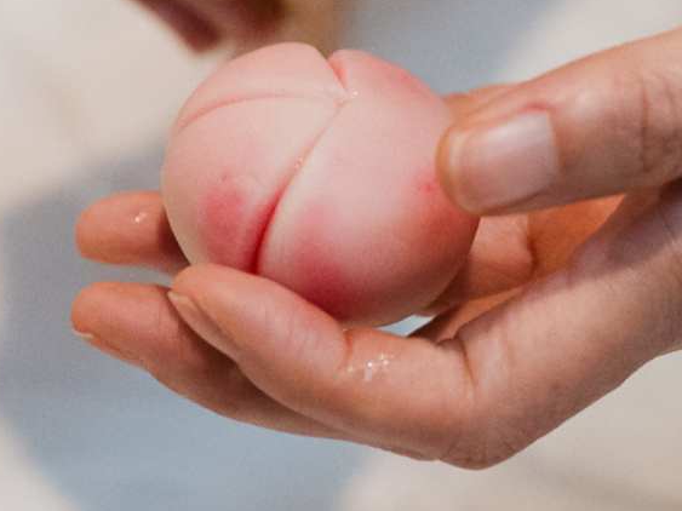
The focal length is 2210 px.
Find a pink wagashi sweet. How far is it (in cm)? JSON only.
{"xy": [317, 181], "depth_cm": 34.7}
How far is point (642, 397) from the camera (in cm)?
45.9
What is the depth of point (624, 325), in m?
0.343
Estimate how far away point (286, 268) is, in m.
0.349
